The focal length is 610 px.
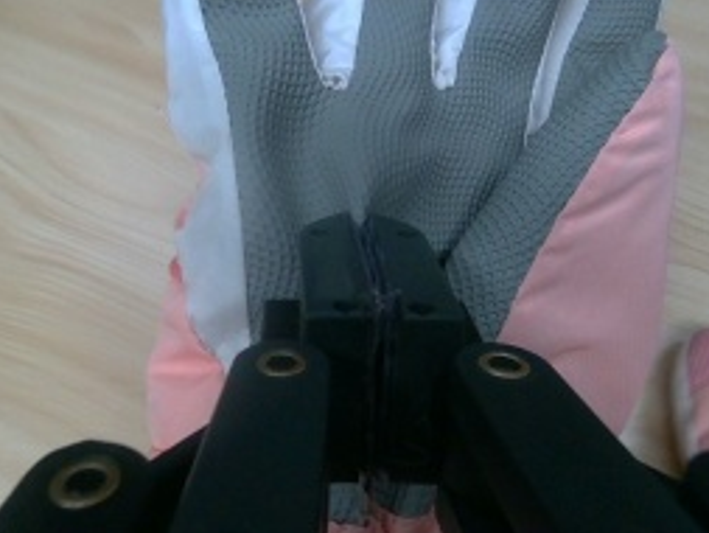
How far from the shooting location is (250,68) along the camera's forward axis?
116 millimetres

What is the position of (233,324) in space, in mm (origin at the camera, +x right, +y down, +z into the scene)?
(-24, 11, 117)

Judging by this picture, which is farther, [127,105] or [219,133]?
[127,105]

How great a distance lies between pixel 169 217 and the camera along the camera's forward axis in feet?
0.695

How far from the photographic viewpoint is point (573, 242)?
118mm

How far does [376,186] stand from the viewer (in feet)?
0.402

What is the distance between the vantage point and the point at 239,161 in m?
0.116

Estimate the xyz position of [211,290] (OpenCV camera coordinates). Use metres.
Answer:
(-0.029, 0.005, 0.121)

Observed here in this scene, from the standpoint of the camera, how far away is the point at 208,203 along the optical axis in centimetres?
12.1

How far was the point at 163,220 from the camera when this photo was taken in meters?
0.211

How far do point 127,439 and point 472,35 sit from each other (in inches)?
5.75

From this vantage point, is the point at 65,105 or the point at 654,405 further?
the point at 65,105

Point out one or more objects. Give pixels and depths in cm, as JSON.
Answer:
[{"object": "grey-palmed glove", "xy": [404, 102], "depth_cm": 12.6}]

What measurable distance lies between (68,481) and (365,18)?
0.109m

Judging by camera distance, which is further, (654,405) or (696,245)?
(696,245)

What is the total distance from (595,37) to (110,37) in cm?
20.1

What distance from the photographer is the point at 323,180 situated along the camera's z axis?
0.121 m

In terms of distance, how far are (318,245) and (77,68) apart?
198 millimetres
